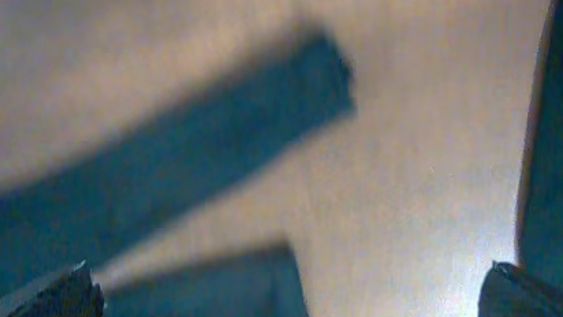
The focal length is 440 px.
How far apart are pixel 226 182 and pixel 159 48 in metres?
0.122

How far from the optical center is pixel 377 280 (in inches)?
12.57

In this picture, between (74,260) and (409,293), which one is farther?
(74,260)

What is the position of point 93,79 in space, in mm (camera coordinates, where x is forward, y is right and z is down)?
(366, -156, -66)

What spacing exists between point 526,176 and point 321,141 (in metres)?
0.142

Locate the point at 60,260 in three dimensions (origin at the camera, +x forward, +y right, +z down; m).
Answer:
(0.371, -0.180, 0.082)

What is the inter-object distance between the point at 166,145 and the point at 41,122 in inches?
4.57

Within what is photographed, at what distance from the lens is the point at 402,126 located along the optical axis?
315 mm

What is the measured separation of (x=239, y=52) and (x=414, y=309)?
22.6 centimetres

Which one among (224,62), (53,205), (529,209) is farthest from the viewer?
(53,205)

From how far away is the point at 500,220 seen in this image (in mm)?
302

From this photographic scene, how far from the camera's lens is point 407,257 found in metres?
0.315

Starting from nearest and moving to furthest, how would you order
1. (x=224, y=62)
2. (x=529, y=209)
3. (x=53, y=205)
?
(x=529, y=209)
(x=224, y=62)
(x=53, y=205)

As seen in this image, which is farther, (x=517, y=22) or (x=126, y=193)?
(x=126, y=193)

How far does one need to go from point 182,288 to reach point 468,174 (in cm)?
22.7

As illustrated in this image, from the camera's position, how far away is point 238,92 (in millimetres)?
340

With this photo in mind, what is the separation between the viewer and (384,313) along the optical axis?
1.045 feet

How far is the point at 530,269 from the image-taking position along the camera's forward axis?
0.970 ft

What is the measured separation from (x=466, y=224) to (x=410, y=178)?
0.049 m

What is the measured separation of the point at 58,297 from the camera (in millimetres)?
83

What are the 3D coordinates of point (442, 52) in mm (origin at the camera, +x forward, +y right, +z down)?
(309, 115, -76)

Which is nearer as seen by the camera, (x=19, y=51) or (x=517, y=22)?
(x=517, y=22)

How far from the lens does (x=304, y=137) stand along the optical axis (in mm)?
330
